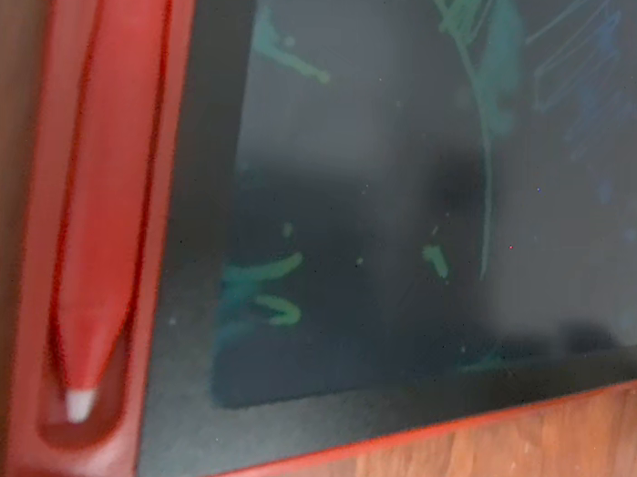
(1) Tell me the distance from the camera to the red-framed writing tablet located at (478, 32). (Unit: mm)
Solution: Looks like 116 millimetres.
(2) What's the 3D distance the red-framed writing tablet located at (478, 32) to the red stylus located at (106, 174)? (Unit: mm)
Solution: Close to 70 millimetres.
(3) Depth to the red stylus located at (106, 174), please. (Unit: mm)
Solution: Maybe 89 millimetres.
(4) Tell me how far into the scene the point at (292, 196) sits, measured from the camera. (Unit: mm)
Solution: Roughly 102 millimetres.
